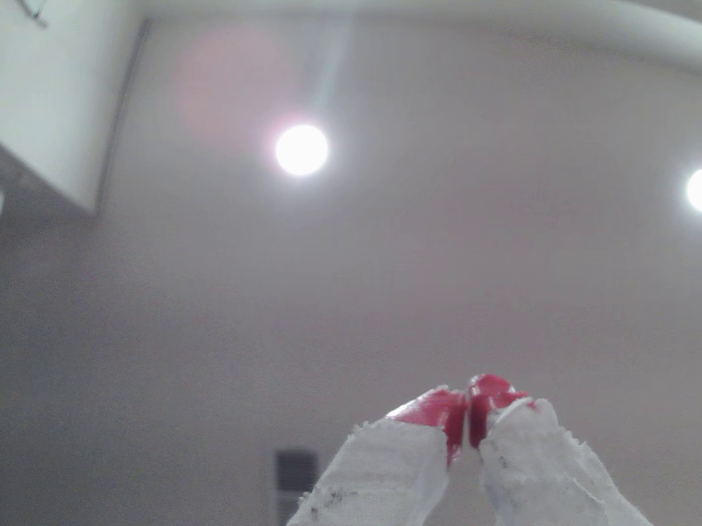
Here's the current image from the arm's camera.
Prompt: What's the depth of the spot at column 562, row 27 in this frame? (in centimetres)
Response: 109.4 cm.

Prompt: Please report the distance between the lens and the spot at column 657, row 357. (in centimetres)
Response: 100.0 cm.

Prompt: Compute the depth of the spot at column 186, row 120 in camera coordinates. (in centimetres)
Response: 108.0 cm.

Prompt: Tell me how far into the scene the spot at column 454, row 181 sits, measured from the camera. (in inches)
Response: 41.5 in.

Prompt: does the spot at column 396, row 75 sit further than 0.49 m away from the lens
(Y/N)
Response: Y.

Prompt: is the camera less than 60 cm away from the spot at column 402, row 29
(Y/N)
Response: N.

